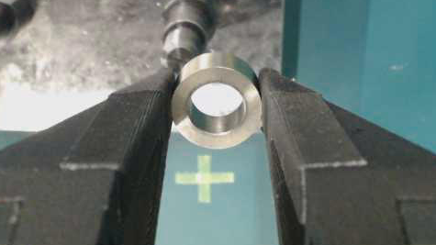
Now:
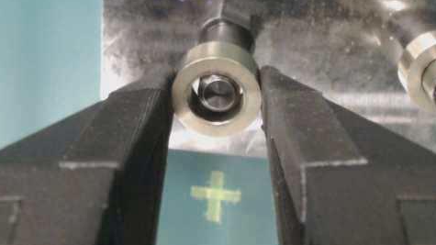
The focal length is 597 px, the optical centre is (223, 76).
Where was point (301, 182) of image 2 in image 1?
on the gripper
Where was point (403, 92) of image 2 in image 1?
hidden
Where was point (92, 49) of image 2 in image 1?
out of view
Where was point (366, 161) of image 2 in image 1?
on the gripper
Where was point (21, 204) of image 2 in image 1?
on the gripper
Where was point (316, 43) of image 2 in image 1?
[89, 15]
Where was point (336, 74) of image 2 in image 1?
[115, 43]
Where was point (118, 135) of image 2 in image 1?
on the gripper
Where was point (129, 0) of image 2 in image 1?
out of view
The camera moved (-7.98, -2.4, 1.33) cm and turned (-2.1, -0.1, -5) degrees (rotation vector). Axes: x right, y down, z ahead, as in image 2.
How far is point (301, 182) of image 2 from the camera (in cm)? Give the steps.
In image 1: it moves with the camera, so can't triangulate
Depth ≈ 9.5 cm
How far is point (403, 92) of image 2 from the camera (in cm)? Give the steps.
In image 1: hidden, so can't triangulate
Depth ≈ 21.6 cm
